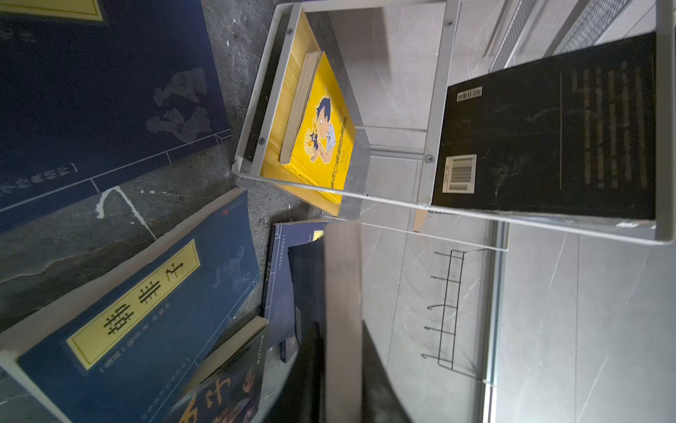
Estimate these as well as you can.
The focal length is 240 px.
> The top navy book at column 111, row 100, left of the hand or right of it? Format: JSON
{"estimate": "left"}
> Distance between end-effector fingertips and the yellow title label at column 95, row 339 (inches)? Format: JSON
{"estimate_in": 6.5}
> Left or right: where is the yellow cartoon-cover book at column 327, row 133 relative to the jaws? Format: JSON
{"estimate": "left"}
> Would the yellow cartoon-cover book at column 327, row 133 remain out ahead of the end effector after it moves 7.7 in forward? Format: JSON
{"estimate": true}
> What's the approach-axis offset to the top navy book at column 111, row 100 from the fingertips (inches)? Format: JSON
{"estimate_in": 3.8}
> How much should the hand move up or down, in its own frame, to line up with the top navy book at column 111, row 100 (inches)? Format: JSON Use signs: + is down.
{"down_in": -2.9}
